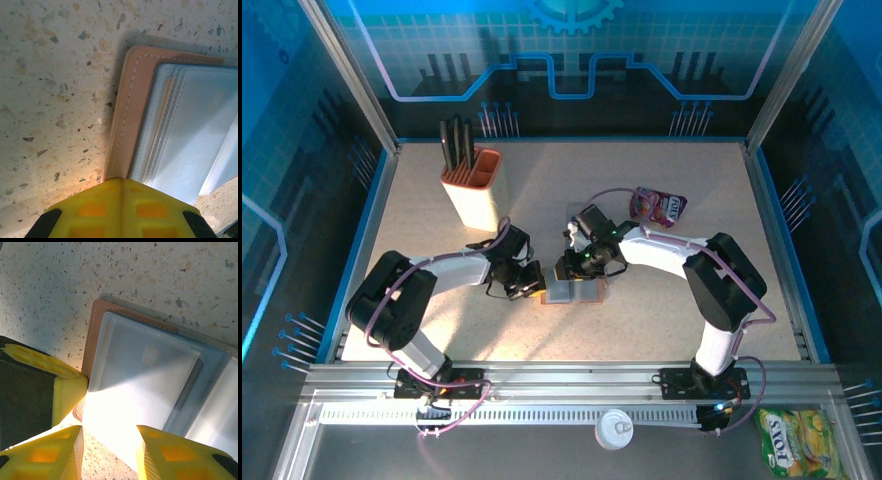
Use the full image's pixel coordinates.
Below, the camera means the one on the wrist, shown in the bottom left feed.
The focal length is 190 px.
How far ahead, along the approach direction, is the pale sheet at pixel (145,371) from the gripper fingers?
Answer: ~3.0 centimeters
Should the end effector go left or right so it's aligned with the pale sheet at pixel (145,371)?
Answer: right
